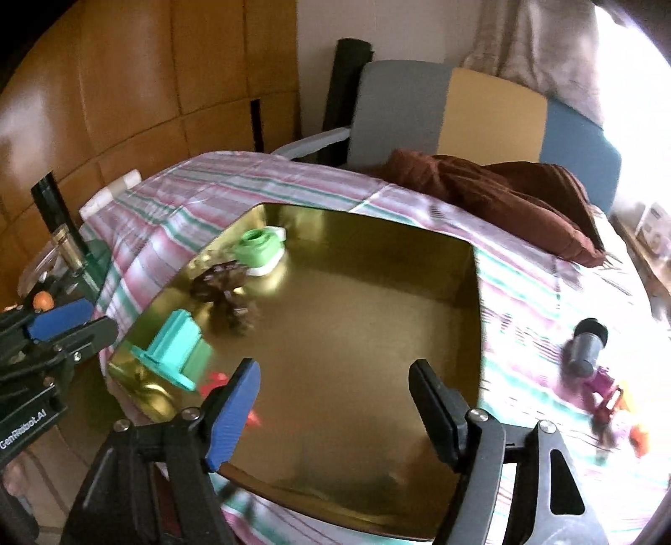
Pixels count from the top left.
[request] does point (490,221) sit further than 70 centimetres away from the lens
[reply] no
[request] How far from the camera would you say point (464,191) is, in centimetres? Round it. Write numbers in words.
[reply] forty-one centimetres
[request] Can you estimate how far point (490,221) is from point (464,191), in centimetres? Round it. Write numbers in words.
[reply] eight centimetres
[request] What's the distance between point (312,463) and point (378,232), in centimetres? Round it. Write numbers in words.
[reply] twenty-five centimetres
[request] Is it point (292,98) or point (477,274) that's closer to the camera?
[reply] point (477,274)
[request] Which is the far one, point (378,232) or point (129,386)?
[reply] point (378,232)
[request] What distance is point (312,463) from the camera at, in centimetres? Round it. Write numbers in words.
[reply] sixteen centimetres
